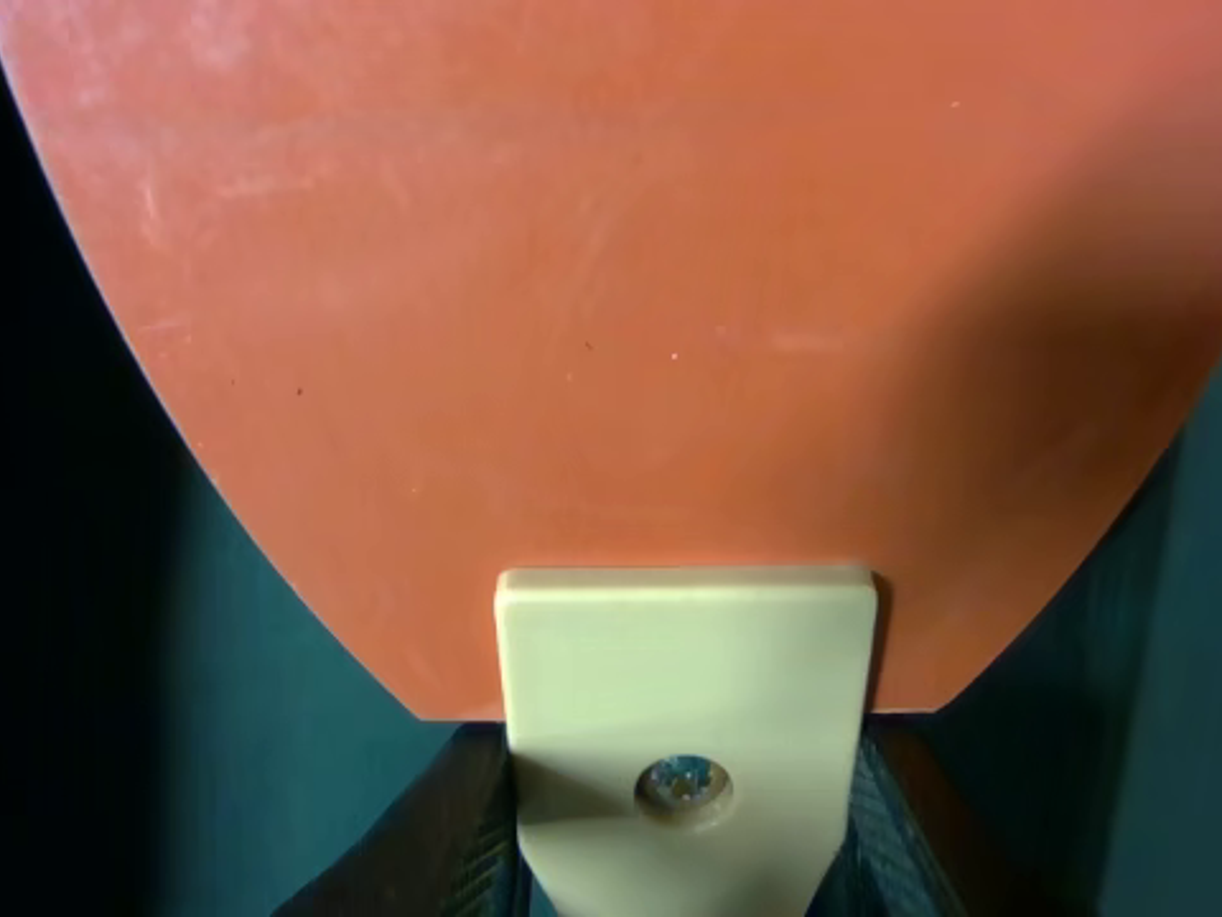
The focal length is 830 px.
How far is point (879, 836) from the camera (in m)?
0.069
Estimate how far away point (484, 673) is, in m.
0.077
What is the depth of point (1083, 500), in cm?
7.2
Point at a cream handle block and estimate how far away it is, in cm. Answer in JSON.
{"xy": [693, 661], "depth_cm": 7.3}
